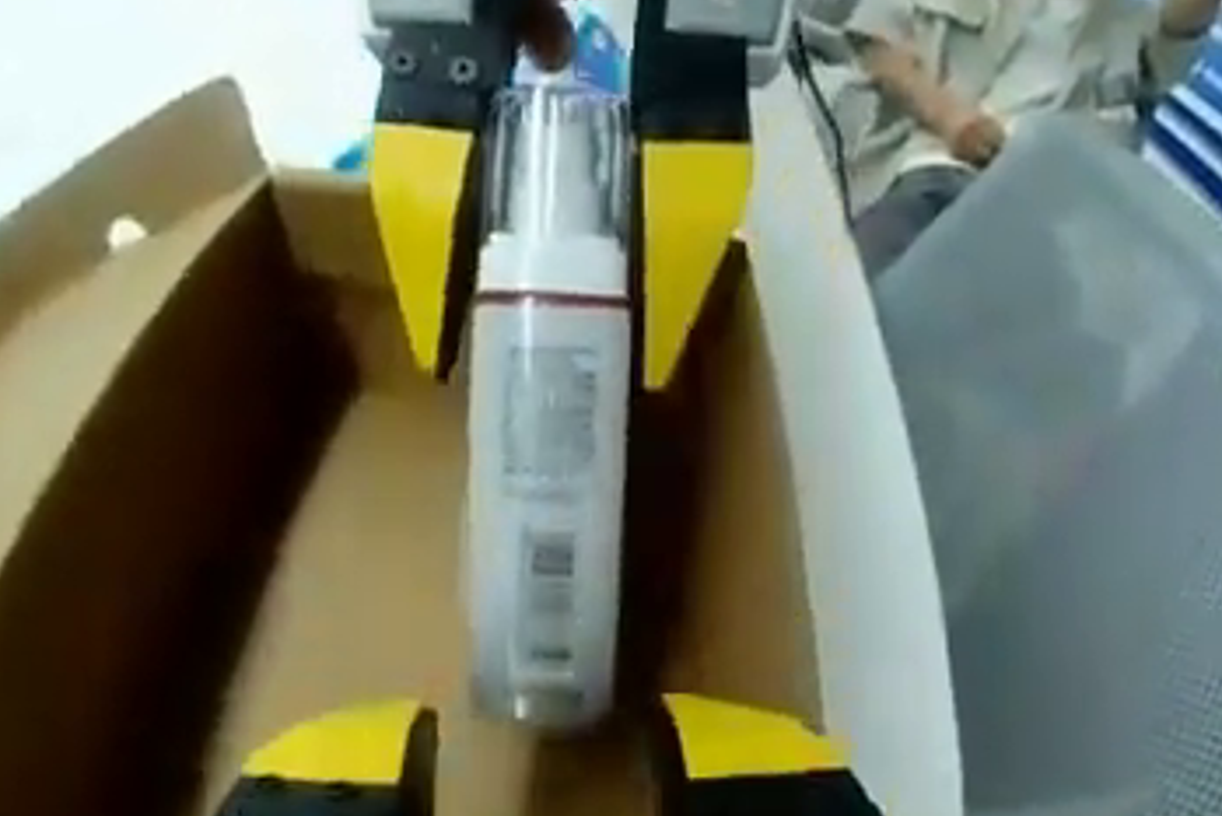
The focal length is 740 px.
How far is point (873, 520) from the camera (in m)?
0.268
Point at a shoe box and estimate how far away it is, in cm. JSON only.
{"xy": [29, 562], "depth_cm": 12.0}
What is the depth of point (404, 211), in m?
0.131
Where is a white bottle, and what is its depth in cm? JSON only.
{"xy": [547, 460], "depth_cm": 12.5}
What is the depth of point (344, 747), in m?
0.089
